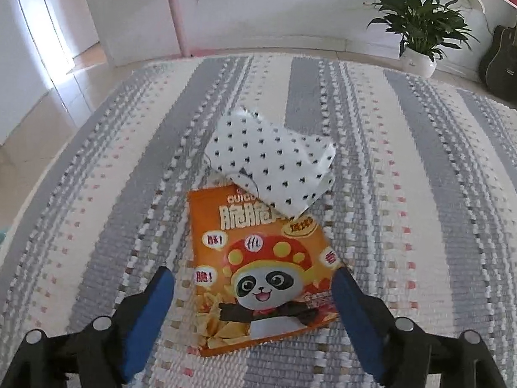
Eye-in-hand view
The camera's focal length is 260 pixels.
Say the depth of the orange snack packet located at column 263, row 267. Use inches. Roughly 5.5 inches.
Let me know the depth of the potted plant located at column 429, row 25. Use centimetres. The camera is 71.5 centimetres from the potted plant located at column 429, row 25.
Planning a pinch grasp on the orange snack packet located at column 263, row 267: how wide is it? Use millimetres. I'd put it at 82 millimetres.
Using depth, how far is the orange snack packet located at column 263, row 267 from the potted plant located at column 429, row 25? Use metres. Approximately 1.242 metres.
